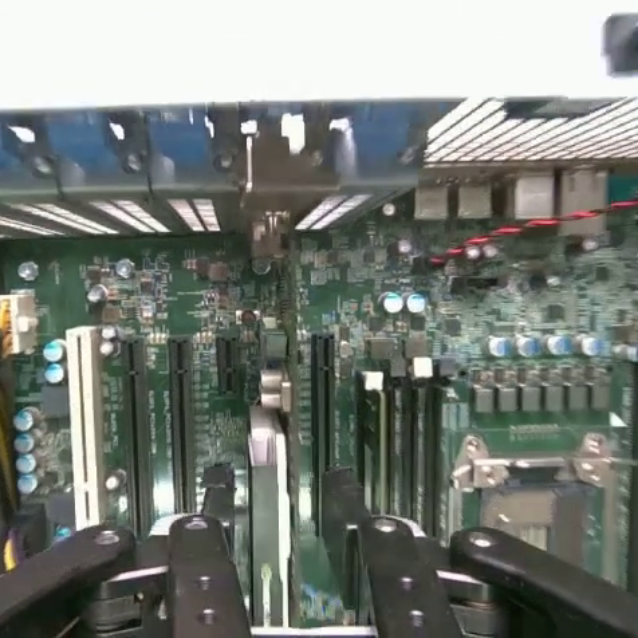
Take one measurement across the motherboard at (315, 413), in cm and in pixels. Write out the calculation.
Physical size ~ 27.3 cm
Endpoints: (18, 450), (631, 374)
Size in the image = sqrt((631 - 18)**2 + (450 - 374)**2) = 618 px
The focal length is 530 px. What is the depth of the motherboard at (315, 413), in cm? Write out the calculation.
Depth = focal length * physical size / size in the image = 530 * 27.3 / 618 = 23.4 cm
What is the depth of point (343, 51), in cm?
7.7
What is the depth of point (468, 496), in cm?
23.6
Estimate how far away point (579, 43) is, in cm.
7.8
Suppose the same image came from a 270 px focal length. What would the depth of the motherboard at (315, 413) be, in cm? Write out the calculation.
Depth = focal length * physical size / size in the image = 270 * 27.3 / 618 = 11.9 cm
